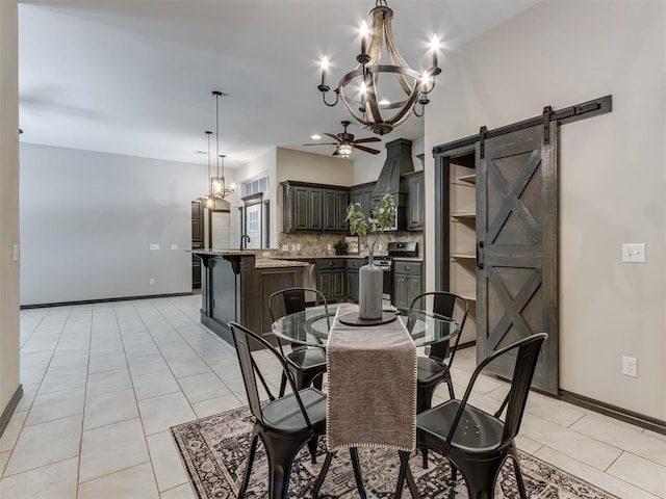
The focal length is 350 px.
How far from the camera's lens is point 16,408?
2555 millimetres

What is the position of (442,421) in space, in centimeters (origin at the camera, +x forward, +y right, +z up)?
(153, 48, -76)

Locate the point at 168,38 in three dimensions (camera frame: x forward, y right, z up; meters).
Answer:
(3.23, -1.54, 1.96)

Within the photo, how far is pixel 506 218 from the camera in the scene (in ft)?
9.79

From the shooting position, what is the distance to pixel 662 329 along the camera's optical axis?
219cm

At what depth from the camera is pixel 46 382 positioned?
10.1 ft

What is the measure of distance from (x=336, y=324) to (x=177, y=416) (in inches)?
57.9

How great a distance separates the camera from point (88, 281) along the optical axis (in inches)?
275

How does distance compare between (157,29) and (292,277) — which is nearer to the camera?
(157,29)

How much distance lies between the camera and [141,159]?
296 inches

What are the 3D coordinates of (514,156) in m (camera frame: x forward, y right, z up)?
(2.92, 1.53, 0.78)

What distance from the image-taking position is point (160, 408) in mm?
2600

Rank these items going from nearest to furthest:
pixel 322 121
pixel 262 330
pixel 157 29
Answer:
pixel 157 29 < pixel 262 330 < pixel 322 121

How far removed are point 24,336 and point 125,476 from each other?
4034 millimetres

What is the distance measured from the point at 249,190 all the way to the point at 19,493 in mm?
7102

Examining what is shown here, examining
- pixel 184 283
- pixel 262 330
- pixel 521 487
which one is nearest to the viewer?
pixel 521 487

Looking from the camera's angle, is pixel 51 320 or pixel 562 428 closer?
pixel 562 428

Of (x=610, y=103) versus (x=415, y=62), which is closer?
(x=610, y=103)

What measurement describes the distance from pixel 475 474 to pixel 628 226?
2041mm

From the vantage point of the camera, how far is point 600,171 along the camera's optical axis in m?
2.44

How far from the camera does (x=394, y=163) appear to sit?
6195mm

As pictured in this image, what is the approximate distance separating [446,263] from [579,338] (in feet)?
4.41

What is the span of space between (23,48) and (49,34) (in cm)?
50
